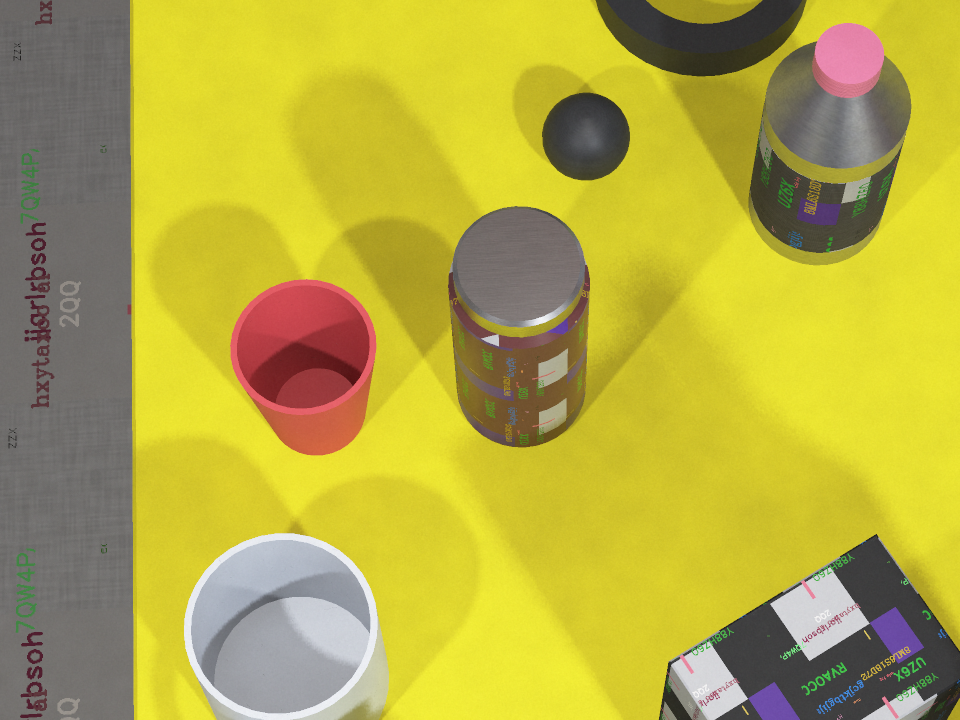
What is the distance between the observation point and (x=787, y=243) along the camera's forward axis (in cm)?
125.4

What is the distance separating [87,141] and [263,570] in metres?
0.879

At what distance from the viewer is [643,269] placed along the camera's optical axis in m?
1.269

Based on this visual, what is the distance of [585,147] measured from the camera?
125.2cm

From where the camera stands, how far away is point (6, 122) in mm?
1986

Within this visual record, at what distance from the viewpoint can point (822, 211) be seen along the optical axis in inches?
47.67

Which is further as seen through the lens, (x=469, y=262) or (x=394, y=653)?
(x=394, y=653)

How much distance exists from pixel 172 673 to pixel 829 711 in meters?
0.335

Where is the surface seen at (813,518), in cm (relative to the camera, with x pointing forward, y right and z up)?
(122.0, 15.5, -7.4)

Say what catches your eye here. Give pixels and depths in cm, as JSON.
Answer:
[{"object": "jar", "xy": [519, 325], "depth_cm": 109.9}, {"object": "bottle", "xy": [828, 147], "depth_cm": 116.3}]

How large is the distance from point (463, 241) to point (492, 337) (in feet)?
0.140

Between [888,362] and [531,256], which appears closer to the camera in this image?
[531,256]

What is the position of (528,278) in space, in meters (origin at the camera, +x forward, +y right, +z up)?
(1.105, 0.020, 0.034)

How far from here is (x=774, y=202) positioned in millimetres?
1228

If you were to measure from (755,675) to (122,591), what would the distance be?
35.67 inches

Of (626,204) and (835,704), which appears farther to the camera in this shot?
(626,204)

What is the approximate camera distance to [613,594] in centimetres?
120.8

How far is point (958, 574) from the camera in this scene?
1.208m
